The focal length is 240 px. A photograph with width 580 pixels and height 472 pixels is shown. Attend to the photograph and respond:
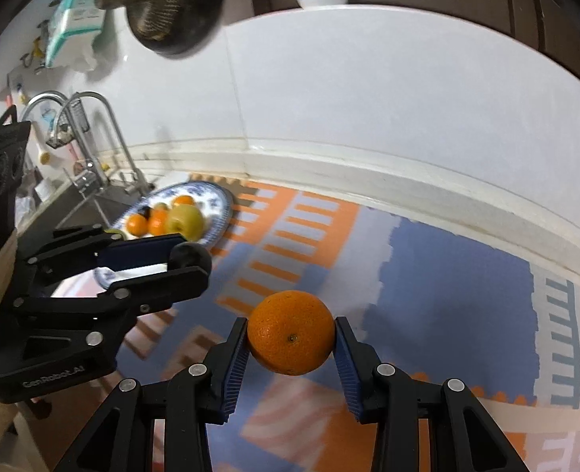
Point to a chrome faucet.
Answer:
(89, 152)

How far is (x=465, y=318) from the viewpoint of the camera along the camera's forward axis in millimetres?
168

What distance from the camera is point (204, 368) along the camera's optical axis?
2.93 inches

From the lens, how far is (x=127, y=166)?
21.84 inches

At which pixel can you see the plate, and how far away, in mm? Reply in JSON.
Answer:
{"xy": [223, 200], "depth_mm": 315}

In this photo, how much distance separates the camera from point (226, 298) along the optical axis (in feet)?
0.713

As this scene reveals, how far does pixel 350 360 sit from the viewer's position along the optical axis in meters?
0.081

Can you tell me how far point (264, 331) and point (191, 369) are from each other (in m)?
0.036

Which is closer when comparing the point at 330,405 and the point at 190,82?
the point at 330,405

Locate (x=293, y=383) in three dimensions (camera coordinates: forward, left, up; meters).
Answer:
(0.154, -0.002, -0.106)

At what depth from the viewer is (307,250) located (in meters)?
0.250

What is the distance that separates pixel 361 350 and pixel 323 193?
0.254 m

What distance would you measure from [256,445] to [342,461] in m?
0.060

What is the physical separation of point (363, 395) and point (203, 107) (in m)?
0.421

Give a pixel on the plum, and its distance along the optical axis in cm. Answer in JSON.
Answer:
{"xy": [190, 255], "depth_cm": 13.0}

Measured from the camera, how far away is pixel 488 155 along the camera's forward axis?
0.198 metres

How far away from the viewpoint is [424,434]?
0.354ft

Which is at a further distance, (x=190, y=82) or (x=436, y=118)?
(x=190, y=82)

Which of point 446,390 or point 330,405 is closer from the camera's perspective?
point 446,390

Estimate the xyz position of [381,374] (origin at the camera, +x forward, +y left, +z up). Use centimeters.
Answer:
(6.9, -3.1, -4.6)
